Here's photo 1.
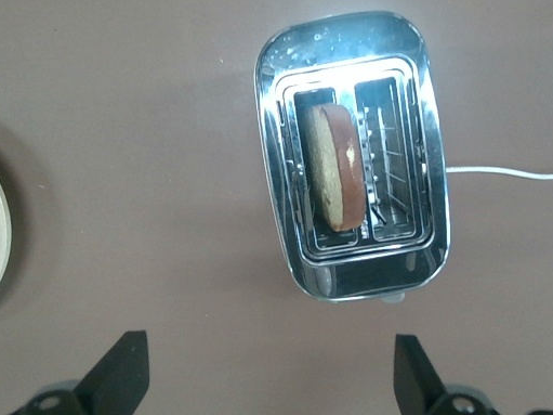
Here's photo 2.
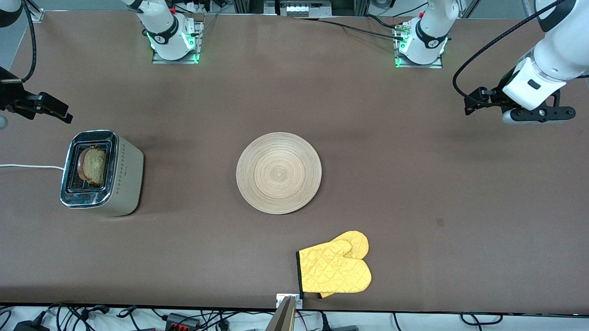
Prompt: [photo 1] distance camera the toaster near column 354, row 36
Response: I'd say 338mm.

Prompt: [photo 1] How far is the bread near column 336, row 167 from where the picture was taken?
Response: Looks like 316mm.

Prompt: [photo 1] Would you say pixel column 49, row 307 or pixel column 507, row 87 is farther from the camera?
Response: Pixel column 49, row 307, it's more distant.

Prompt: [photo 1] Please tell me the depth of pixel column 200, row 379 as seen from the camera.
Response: Somewhere near 609mm.

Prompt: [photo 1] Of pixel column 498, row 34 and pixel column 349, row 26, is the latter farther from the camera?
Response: no

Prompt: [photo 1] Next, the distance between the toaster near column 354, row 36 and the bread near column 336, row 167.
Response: 115mm or so.

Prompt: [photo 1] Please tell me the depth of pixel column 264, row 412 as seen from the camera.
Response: It's about 611mm away.

